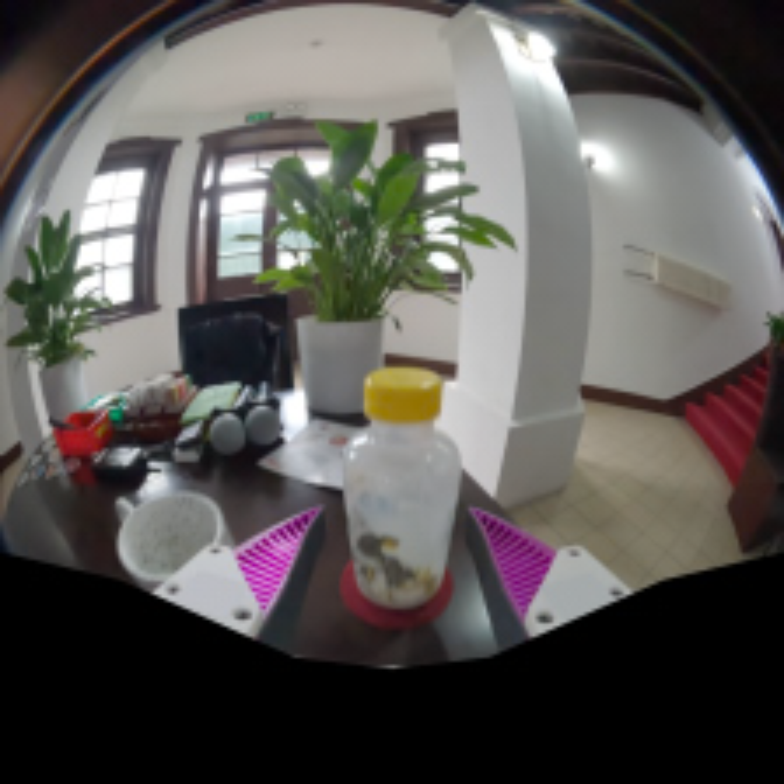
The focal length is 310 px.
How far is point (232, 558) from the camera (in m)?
0.09
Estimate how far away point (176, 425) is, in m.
0.39
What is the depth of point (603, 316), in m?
2.31
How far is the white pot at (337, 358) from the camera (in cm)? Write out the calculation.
Actual size ~ 14.8 cm
Edges: (339, 323), (339, 411)
Size in the image = 411 - 323 = 88 px
Depth = focal length * actual size / size in the image = 310 * 14.8 / 88 = 52.1 cm
